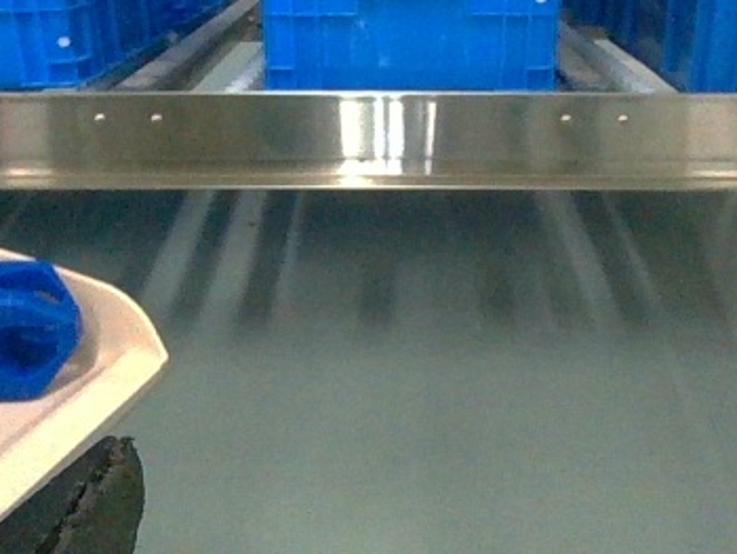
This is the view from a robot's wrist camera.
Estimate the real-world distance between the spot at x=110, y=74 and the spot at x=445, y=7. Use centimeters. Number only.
42.3
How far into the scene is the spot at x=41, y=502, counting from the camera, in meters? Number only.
0.086
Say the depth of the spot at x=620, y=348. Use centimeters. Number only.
95.9
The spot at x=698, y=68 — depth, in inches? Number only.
33.9
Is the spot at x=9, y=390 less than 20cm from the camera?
nope
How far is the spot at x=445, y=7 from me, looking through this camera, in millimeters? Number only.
845
